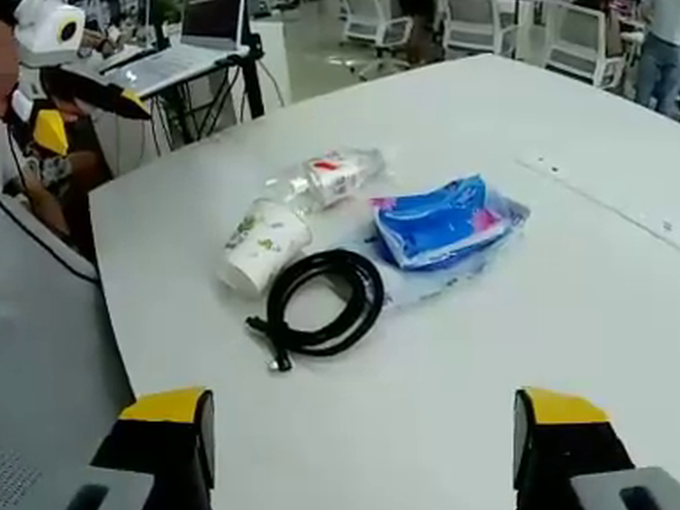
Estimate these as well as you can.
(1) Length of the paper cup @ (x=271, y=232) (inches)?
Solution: Around 3.7 in, longest side.
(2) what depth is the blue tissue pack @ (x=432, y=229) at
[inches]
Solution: Close to 15.0 in.
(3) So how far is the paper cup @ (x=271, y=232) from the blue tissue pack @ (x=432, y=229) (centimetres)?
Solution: That's roughly 16.2 cm.
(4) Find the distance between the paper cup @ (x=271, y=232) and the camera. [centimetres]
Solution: The depth is 34.5 cm.
